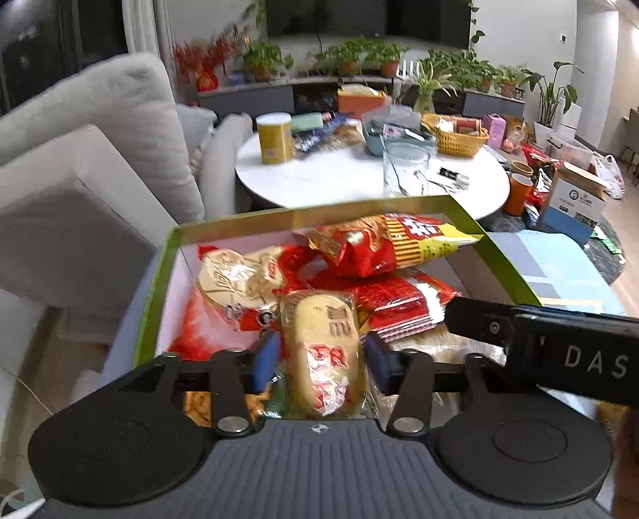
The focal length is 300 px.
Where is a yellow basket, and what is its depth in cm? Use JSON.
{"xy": [460, 145], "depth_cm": 71.2}
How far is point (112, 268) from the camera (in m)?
0.386
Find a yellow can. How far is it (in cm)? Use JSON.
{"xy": [274, 127], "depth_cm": 64.3}
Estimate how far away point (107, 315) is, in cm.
63.1
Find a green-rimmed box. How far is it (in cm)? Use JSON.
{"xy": [482, 269], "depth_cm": 23.7}
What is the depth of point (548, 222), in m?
0.535
